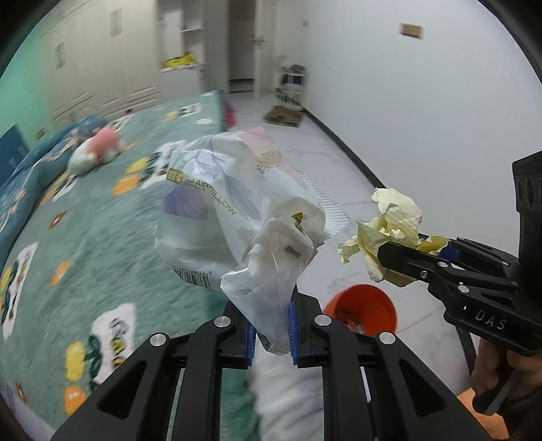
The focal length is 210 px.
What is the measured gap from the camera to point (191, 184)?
99 millimetres

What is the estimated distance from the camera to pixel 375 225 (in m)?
0.142

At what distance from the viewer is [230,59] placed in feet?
10.555

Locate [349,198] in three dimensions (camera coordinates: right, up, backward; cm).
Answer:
(51.4, 22.1, -127.3)

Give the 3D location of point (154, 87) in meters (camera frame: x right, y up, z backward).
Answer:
(-1.187, 1.492, -1.505)

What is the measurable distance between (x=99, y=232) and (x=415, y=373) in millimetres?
541

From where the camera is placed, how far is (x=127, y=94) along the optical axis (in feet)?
4.714

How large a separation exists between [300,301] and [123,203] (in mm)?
509

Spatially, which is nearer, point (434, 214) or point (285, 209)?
point (285, 209)

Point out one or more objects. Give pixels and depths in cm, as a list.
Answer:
- orange bin (362, 309): 68.0 cm
- crumpled plastic bag (236, 217): 9.3 cm

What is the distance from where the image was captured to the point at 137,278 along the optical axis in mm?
293

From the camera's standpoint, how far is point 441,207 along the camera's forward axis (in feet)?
2.701

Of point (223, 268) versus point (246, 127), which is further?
point (246, 127)

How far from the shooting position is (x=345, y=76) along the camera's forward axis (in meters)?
1.319

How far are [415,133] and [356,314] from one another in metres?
1.030

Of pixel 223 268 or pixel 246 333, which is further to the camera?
pixel 223 268

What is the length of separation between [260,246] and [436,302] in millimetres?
1200

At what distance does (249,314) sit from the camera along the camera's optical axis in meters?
0.080
